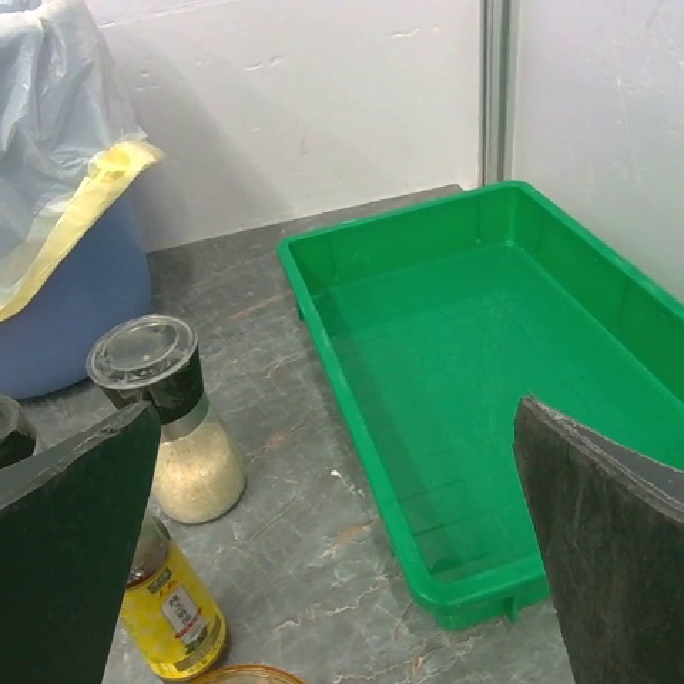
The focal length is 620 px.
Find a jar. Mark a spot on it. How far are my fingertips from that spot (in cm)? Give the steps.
Where the fingertips would meet: pixel (333, 415), depth: about 14.9 cm
Jar: pixel (143, 362), depth: about 33.6 cm
Ahead = object depth - fingertip depth = 33.6 - 14.9 = 18.7 cm
Right of the fingertips: about -10.6 cm
Down from the fingertips: about -0.7 cm
Straight-line distance = sqrt(ahead^2 + right^2 + down^2) = sqrt(18.7^2 + (-10.6)^2 + (-0.7)^2) = 21.5 cm
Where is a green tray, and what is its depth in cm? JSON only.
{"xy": [473, 307], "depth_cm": 54.4}
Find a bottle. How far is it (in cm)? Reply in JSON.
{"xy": [171, 619], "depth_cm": 28.9}
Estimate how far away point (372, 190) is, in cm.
73.0
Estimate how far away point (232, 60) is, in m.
0.61
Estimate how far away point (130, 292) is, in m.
0.53
